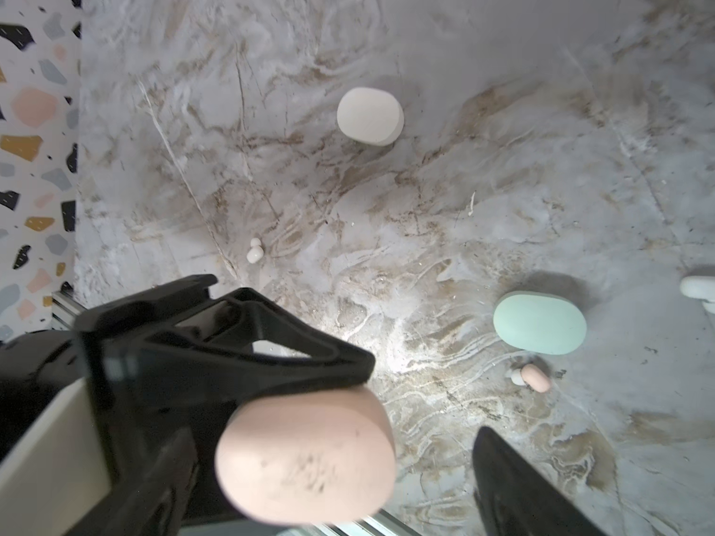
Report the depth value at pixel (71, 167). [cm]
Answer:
54.8 cm from the camera.
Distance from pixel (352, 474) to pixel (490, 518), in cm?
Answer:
They're about 3.8 cm apart.
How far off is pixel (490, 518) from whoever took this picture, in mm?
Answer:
Somewhere near 88 mm.
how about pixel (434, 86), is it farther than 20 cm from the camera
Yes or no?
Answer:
yes
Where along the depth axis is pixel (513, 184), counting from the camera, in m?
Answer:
The camera is 0.266 m from pixel (513, 184).
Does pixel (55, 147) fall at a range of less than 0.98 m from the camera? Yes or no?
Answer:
yes
